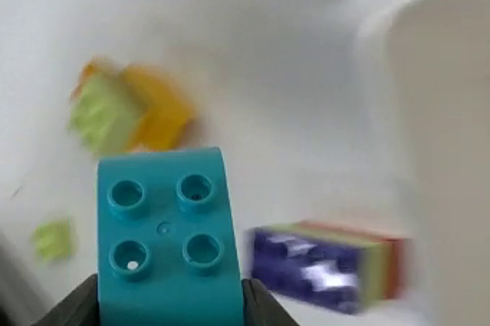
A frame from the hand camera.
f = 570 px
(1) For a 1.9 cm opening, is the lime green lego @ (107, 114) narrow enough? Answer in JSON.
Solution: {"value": false}
